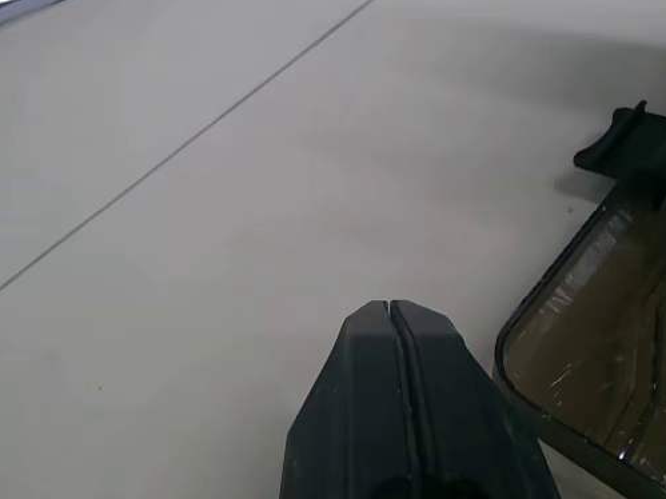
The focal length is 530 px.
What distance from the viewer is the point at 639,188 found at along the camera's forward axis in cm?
16.2

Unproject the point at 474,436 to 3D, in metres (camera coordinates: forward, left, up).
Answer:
(0.062, -0.017, -0.022)

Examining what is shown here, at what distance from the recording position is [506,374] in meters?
0.132

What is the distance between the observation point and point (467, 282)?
0.540ft

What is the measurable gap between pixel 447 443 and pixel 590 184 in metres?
0.148

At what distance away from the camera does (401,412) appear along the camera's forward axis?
64 millimetres

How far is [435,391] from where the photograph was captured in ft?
0.219

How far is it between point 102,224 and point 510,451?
0.216 metres

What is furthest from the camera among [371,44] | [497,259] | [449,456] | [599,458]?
[371,44]

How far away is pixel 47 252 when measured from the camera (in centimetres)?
23.3

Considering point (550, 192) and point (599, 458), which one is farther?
point (550, 192)

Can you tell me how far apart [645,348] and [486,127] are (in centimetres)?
10.9

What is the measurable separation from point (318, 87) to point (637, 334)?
186 mm

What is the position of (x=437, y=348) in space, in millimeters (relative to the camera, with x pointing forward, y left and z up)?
(74, -15, -14)

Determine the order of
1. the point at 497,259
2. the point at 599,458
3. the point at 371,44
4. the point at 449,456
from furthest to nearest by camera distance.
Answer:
the point at 371,44
the point at 497,259
the point at 599,458
the point at 449,456

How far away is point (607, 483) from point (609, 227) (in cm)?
7.6

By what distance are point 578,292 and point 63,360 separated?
0.172 metres

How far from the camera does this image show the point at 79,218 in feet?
0.798

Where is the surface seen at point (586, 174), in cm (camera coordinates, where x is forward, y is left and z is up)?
(18.4, -8.8, 2.6)

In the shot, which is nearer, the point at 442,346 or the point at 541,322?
the point at 442,346

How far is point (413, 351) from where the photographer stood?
7.4 cm

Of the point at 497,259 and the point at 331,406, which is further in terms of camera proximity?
the point at 497,259

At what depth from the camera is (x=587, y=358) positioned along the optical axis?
0.134 m
